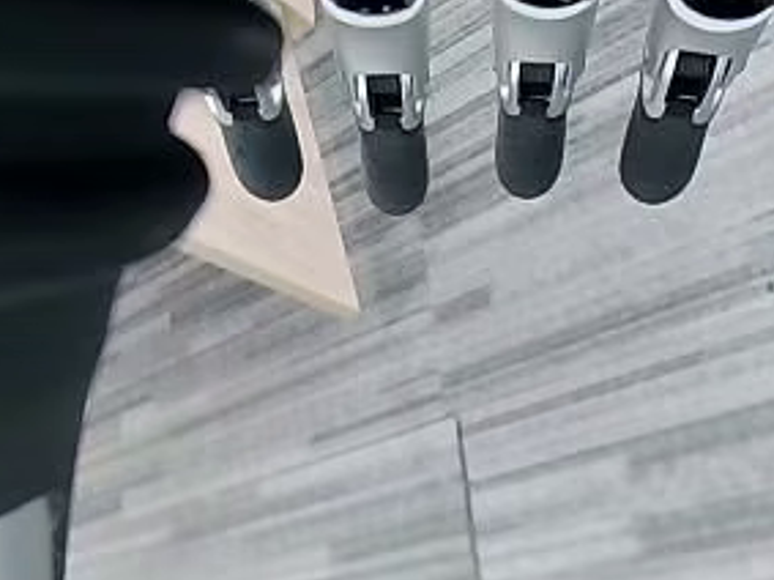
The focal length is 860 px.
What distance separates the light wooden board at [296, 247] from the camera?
81.8 cm
